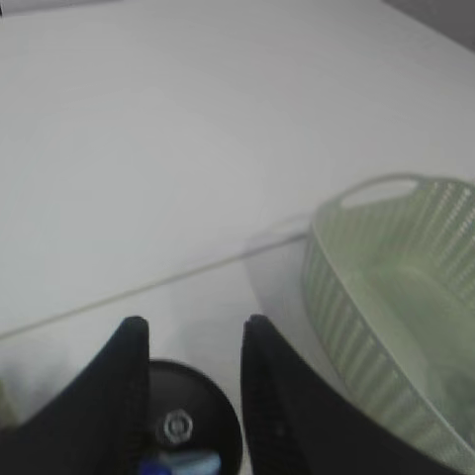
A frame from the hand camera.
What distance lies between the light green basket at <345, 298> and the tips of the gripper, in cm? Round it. 20 centimeters
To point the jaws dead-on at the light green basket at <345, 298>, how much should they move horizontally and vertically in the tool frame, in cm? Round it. 9 centimeters right and 8 centimeters down
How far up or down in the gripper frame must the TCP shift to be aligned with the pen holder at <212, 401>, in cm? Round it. 9 centimeters down
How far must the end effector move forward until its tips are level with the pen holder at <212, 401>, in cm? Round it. 9 centimeters
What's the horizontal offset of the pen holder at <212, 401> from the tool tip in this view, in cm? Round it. 1 centimeter right
